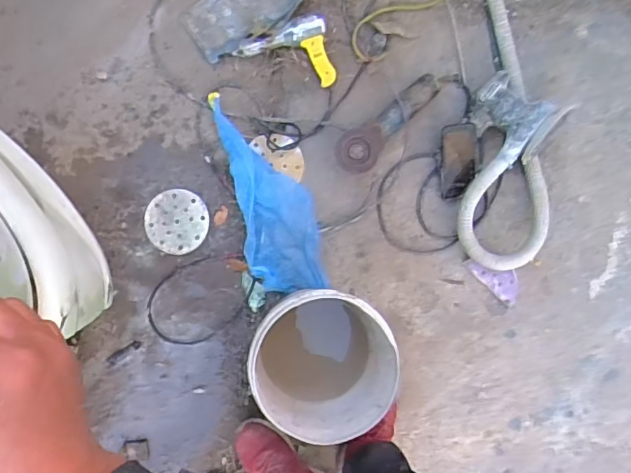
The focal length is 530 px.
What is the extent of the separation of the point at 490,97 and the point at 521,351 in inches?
22.48

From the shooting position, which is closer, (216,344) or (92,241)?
(92,241)

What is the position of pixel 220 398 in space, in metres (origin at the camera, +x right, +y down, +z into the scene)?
(-0.214, 0.362, 1.180)

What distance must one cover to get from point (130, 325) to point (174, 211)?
273mm

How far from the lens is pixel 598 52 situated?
1.227 meters

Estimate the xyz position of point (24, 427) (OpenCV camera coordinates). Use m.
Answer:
(-0.157, 0.103, 0.278)

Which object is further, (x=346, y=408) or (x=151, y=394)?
(x=151, y=394)

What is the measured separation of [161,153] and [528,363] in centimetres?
94.8

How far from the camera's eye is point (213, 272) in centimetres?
118.1

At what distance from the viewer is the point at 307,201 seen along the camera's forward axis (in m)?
1.119

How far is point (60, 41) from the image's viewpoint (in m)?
1.122

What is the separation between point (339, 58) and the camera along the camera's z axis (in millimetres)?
1166

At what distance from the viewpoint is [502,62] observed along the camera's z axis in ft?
3.901

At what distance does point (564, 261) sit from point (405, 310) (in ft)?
1.238

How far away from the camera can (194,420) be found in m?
1.177

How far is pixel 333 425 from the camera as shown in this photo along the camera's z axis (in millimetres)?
969

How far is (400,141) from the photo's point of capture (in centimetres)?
115.2

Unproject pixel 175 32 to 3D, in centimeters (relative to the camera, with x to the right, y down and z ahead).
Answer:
(-30.8, -44.9, 115.9)

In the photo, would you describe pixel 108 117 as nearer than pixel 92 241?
No

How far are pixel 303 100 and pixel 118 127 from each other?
16.04 inches

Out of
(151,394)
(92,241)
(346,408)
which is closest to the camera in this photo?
(92,241)

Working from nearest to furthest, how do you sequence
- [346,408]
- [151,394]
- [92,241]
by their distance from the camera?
[92,241], [346,408], [151,394]
